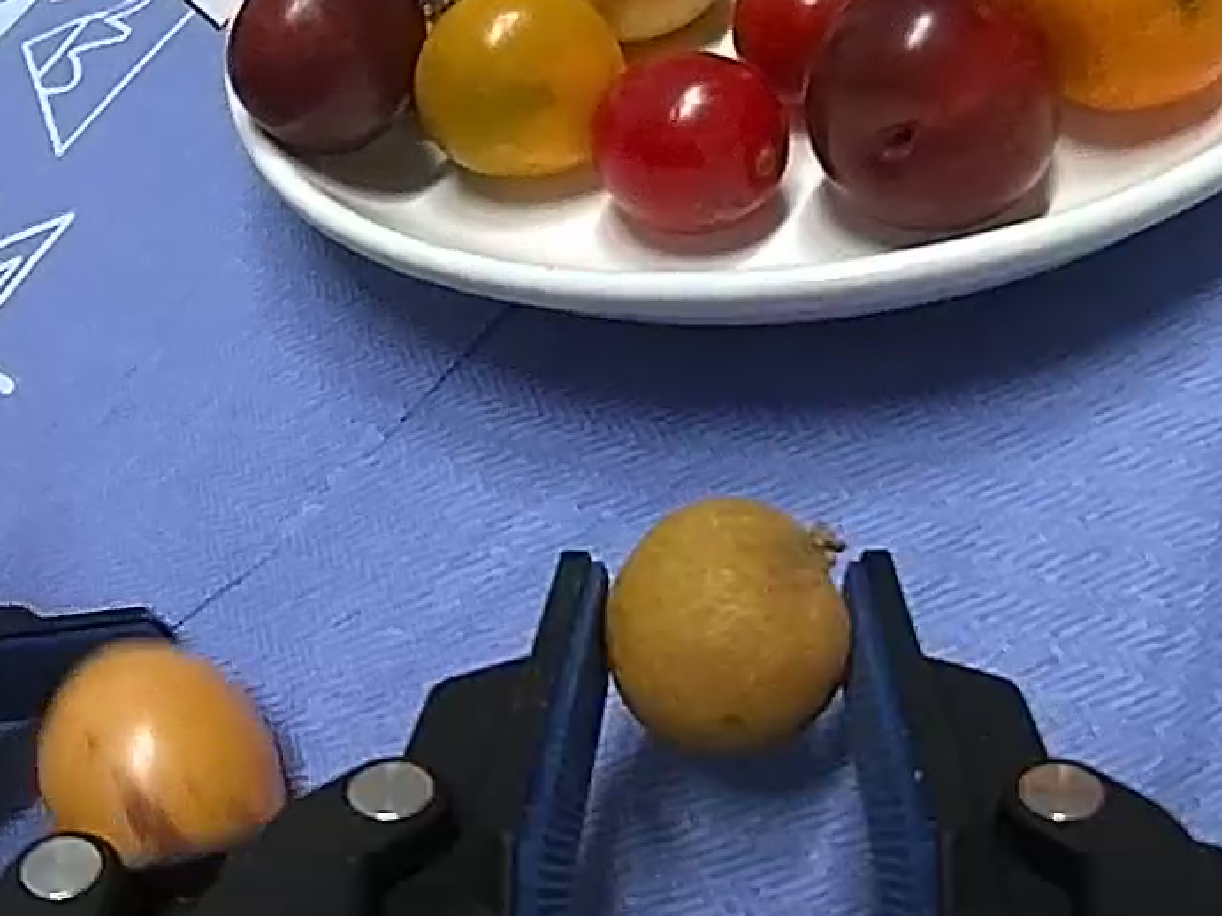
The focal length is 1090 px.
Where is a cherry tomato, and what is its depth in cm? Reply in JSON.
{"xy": [692, 131], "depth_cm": 17.1}
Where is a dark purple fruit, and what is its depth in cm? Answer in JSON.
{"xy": [328, 29], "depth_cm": 17.7}
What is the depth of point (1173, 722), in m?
0.128
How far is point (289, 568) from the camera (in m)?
0.171
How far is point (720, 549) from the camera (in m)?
0.111
